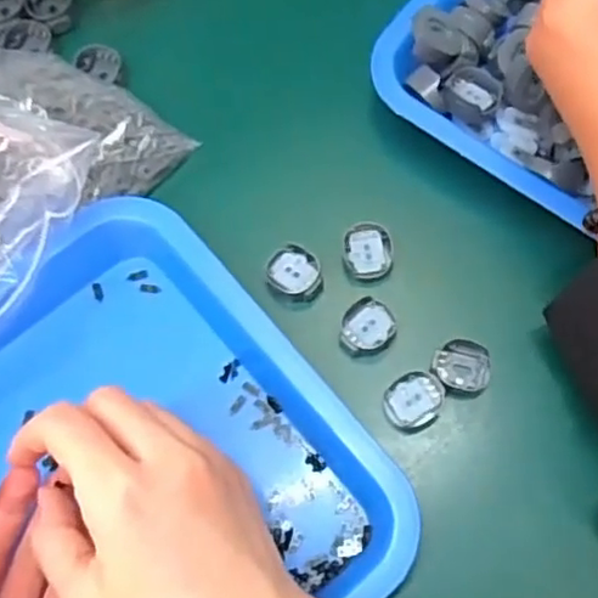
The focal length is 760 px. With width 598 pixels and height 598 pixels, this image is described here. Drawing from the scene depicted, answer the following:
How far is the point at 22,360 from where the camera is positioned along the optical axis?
381 mm

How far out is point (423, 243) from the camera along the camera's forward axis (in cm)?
42.1

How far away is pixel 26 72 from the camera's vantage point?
1.334 ft

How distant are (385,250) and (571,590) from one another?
18.9cm

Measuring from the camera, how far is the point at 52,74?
0.411 meters

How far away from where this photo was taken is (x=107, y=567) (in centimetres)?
26.3

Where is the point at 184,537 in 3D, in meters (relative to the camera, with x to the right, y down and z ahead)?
(-0.039, 0.082, 0.263)

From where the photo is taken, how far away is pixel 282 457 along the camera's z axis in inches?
14.00

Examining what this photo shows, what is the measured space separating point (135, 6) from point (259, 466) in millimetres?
273

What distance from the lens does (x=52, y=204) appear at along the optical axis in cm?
33.9

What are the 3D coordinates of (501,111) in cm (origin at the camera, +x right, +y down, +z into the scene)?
(10.8, -9.9, 39.9)

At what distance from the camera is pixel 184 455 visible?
10.88 inches

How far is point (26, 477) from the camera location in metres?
0.317

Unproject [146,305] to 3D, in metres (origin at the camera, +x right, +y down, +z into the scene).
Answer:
(-0.074, 0.004, 0.386)

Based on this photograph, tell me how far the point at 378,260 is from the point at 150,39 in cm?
18.8
